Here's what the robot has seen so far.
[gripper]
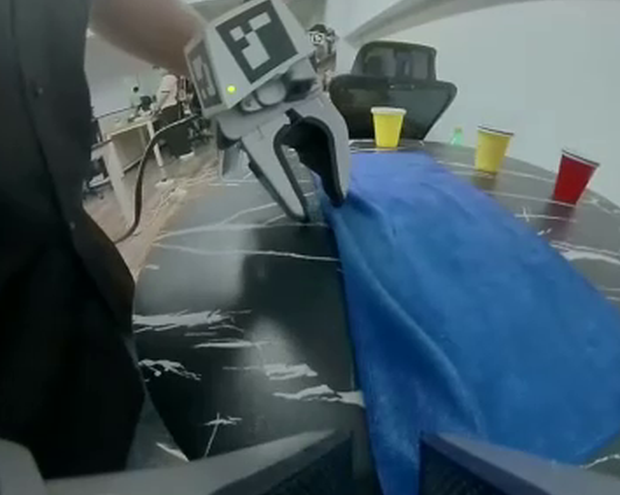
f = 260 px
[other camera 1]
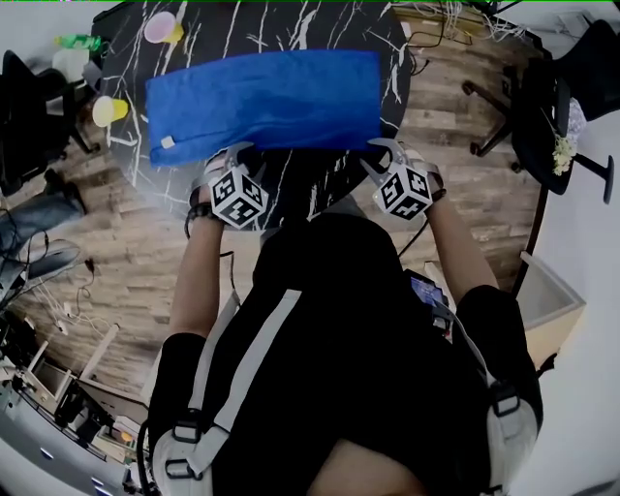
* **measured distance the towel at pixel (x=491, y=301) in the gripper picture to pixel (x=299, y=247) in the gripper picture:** 171 mm.
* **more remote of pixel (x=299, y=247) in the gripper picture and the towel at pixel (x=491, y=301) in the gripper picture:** Pixel (x=299, y=247) in the gripper picture.
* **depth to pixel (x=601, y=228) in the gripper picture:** 243 mm.
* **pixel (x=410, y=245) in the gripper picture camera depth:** 230 mm.
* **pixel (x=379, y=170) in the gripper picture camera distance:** 426 mm.
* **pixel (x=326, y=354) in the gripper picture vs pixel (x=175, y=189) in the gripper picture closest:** Pixel (x=326, y=354) in the gripper picture.
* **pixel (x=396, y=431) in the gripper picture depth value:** 107 mm.
